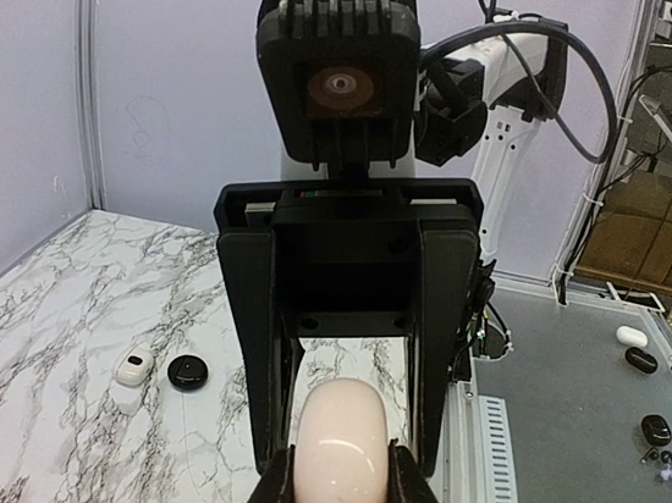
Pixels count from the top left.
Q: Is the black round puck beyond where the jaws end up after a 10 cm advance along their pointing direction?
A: yes
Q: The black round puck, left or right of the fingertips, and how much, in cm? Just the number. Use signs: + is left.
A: 18.1
